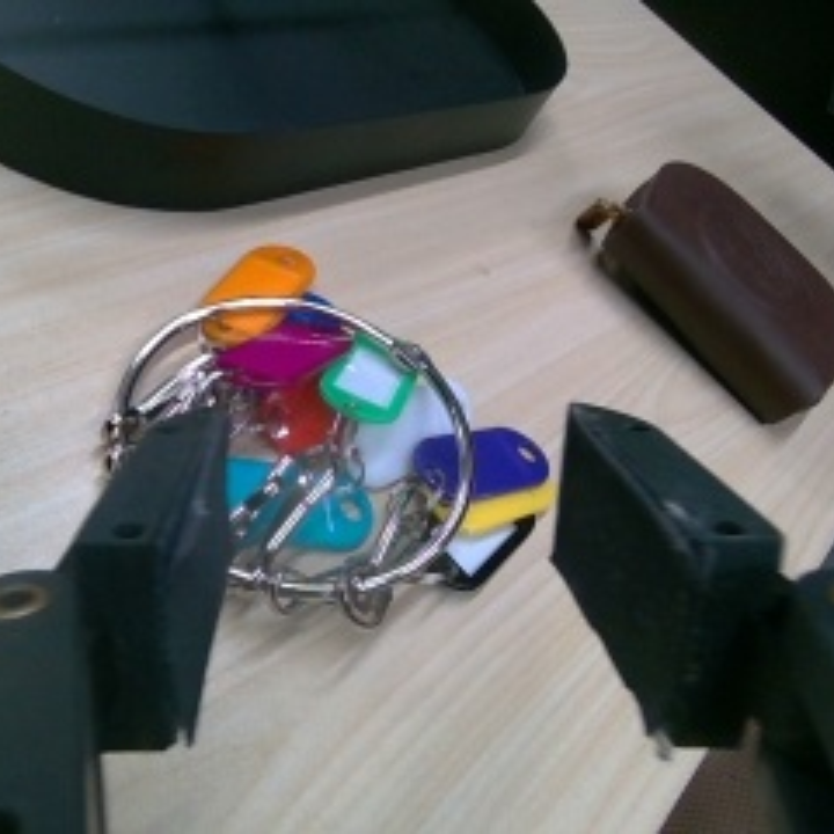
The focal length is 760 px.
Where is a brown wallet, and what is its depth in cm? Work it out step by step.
Pixel: (734, 290)
Edges: (635, 192), (830, 386)
Size in the image = √((830 − 635)² + (386 − 192)²) = 275 px
Actual size ≈ 10.1 cm
Depth = focal length × actual size ÷ size in the image = 760 × 10.1 ÷ 275 = 27.9 cm
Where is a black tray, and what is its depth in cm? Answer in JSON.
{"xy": [161, 102], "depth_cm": 25.2}
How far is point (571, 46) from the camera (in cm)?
44.1
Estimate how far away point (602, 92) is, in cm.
42.1
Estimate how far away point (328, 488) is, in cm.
18.4
